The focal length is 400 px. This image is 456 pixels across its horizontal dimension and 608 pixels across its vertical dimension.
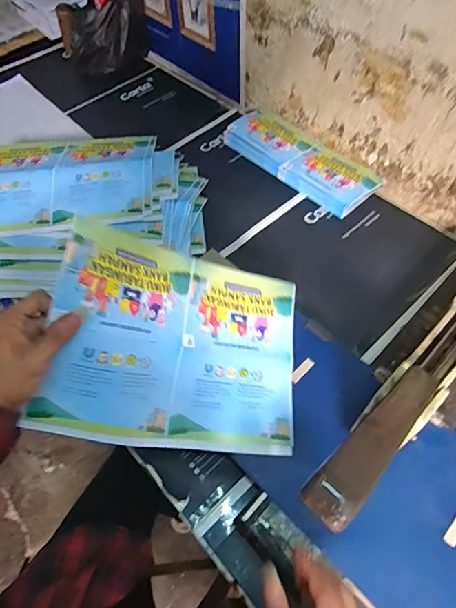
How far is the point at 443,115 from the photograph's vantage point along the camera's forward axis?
59.5 centimetres

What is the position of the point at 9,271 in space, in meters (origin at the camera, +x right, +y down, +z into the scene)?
(-0.355, -0.052, 0.655)

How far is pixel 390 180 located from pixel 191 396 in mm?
539

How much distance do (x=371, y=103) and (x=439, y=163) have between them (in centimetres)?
15.1

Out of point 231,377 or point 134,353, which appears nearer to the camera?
point 134,353

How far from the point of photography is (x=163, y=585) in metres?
1.08

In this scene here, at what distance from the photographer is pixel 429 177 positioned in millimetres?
669

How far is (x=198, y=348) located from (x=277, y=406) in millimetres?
122

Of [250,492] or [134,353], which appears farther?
[250,492]

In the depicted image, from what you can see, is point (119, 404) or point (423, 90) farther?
point (423, 90)

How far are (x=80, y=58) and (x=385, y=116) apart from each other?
77.3 cm

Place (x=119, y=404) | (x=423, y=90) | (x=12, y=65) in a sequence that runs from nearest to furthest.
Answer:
1. (x=119, y=404)
2. (x=423, y=90)
3. (x=12, y=65)

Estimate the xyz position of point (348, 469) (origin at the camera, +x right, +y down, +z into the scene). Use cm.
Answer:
(7.0, 9.5, 23.2)

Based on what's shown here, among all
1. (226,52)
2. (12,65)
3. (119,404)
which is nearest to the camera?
(119,404)

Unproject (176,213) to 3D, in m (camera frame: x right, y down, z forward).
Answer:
(-0.083, -0.146, 0.648)

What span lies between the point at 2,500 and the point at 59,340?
3.774ft

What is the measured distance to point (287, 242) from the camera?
691mm

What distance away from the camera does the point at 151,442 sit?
451 mm

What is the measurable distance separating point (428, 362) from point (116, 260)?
1.236 ft

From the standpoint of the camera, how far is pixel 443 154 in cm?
62.8

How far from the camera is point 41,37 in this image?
3.598ft

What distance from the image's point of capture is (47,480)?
1.26m

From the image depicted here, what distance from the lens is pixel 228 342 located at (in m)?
0.51
